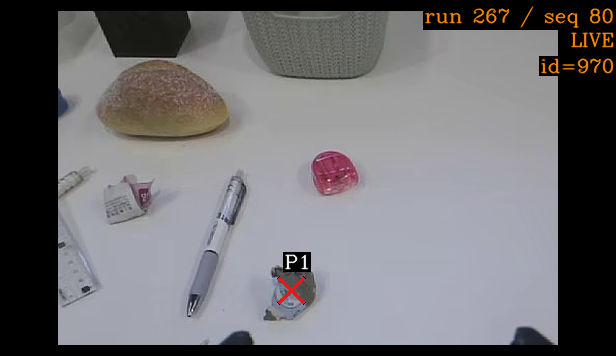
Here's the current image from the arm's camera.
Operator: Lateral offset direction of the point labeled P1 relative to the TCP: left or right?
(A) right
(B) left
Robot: (B) left
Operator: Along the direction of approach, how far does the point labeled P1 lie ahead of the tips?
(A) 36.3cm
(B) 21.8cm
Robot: (B) 21.8cm
